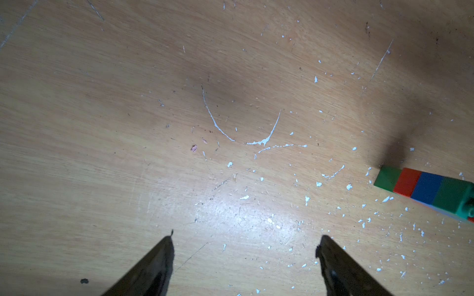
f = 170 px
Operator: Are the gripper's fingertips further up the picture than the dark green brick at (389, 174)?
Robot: No.
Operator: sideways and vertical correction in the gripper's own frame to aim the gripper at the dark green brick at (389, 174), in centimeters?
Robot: The gripper should go 21.3 centimeters right and 4.9 centimeters down.
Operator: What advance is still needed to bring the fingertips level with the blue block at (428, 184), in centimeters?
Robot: That'd be 8.3 centimeters.
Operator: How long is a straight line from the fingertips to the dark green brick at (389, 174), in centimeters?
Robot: I estimate 25.6 centimeters.
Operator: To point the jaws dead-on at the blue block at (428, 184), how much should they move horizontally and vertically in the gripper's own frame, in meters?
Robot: Aligning the claw with the blue block at (428, 184) in the gripper frame takes 0.207 meters right and 0.026 meters down.
